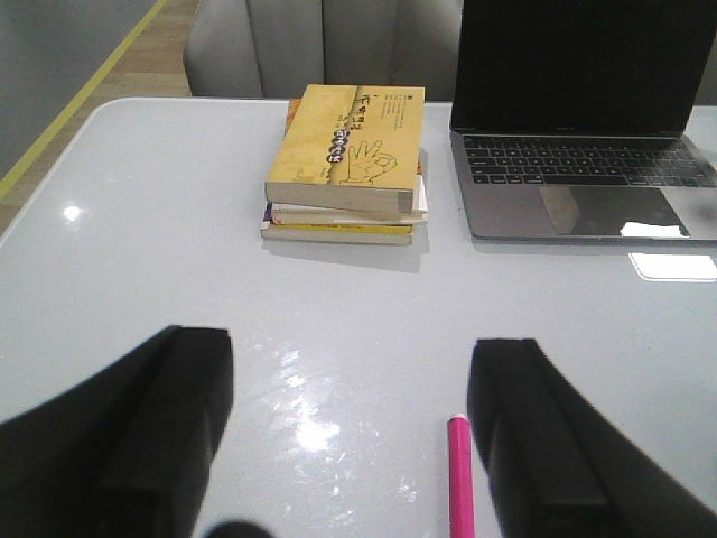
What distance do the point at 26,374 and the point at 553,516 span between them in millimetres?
471

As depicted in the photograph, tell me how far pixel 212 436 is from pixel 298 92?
39.49 inches

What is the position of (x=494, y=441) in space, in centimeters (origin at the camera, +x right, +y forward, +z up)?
(2.3, 9.3, -3.3)

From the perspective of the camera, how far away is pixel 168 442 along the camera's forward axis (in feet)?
0.260

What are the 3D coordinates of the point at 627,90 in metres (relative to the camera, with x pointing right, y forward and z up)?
(0.332, 0.686, 0.190)

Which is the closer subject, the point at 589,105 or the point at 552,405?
the point at 552,405

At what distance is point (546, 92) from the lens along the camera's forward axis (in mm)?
688

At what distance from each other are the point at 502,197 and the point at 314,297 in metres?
0.246

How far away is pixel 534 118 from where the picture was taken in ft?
2.317

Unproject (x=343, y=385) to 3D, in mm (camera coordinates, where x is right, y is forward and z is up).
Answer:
(-13, 435, -111)

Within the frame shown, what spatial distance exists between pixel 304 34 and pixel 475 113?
43.9 centimetres

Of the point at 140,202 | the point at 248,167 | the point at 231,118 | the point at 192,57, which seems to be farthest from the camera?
the point at 192,57

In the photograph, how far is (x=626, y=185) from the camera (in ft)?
2.055

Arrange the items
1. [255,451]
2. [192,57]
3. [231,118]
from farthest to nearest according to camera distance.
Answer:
[192,57]
[231,118]
[255,451]

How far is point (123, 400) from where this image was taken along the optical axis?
83 millimetres

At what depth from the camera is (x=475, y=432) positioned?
0.353 ft

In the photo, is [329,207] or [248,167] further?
[248,167]

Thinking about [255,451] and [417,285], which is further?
[417,285]

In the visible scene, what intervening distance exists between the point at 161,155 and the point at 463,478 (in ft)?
1.677

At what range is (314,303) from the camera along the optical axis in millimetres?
499

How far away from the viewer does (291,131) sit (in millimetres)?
603

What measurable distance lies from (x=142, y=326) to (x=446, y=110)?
0.498 m

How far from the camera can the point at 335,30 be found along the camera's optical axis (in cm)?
100.8
